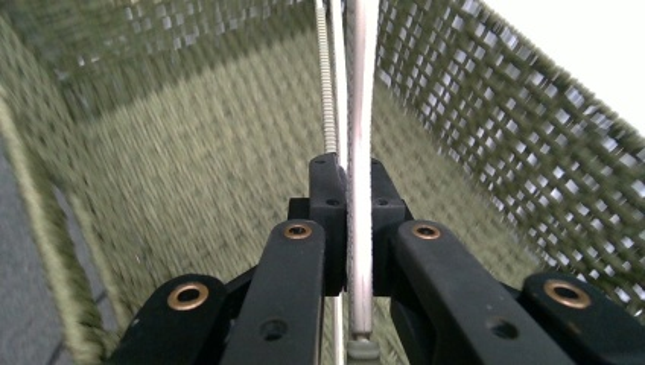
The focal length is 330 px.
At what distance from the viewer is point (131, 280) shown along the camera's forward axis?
7.22 inches

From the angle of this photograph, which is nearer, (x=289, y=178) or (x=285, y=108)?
(x=289, y=178)

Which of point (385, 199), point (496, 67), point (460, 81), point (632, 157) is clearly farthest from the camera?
point (460, 81)

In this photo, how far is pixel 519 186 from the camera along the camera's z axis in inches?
9.43

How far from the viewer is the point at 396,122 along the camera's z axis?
293mm

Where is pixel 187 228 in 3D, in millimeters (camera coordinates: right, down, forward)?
(-96, 33, 234)

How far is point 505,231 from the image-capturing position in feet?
0.858

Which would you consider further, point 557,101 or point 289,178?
point 289,178

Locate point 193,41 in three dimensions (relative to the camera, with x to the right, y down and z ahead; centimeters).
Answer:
(-11.9, -13.0, 30.3)

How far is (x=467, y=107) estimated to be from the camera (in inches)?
9.64

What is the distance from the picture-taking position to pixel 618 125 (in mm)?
172

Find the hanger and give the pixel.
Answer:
[362,92]

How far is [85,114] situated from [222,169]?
4.72 inches

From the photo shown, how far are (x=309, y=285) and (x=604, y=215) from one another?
0.725 feet

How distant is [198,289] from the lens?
2.52 inches

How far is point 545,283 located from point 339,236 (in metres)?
0.047

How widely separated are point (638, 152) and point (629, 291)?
9.7 centimetres

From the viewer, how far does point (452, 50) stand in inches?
9.17
